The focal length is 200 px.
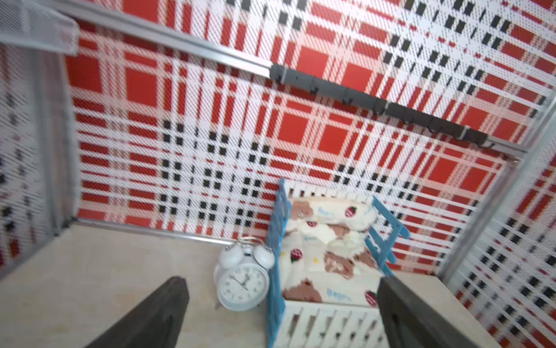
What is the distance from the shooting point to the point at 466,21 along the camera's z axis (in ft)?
1.516

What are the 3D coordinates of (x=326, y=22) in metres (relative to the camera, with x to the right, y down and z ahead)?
(0.103, -0.302, 0.433)

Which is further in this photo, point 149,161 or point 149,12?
point 149,161

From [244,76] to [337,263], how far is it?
460mm

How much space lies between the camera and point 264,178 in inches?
23.32

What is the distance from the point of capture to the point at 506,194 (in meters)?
0.627

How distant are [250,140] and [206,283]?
335 millimetres

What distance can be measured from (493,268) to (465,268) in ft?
0.267

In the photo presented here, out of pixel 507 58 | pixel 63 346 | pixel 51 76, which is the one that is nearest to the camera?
pixel 63 346

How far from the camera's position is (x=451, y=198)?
660 mm

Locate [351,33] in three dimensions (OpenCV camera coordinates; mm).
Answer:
(161, -289, 448)

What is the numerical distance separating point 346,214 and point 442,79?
399 millimetres

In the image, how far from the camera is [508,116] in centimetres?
56.5

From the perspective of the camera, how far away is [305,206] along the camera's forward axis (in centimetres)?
54.0

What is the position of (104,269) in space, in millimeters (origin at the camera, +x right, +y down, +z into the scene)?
(-364, 187, 431)

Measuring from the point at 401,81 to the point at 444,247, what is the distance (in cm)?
59.1

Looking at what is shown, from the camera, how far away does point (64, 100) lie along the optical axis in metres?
0.455

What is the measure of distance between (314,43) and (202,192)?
461 mm

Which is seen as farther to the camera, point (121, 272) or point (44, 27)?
point (121, 272)

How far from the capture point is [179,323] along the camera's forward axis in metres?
0.092

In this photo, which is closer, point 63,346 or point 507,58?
point 63,346

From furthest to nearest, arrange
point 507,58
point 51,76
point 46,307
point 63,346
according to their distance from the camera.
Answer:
point 507,58, point 51,76, point 46,307, point 63,346

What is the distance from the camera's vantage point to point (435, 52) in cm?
48.2
